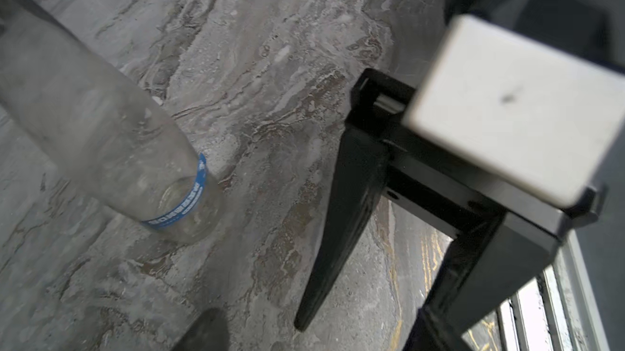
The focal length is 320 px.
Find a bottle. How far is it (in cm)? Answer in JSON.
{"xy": [100, 128], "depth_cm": 18.7}
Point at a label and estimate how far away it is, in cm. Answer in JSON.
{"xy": [186, 205], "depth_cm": 26.8}
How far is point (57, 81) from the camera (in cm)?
16.0
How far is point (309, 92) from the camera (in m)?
0.417
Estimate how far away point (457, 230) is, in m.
0.157
